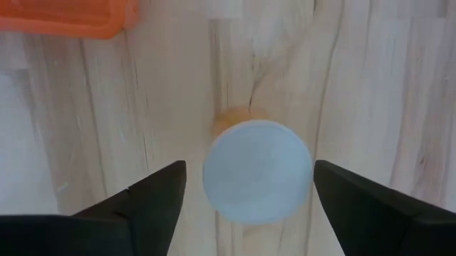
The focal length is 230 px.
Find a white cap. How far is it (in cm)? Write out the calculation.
Location: (257, 175)
Edges: (204, 172), (311, 172)
Size in pixels = 311 - 204 = 107 px
Actual size ≈ 4.3 cm
Depth = focal length · actual size / size in pixels = 230 · 4.3 / 107 = 9.2 cm
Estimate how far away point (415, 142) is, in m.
0.167
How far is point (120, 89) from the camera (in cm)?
14.6
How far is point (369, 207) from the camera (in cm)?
7.0
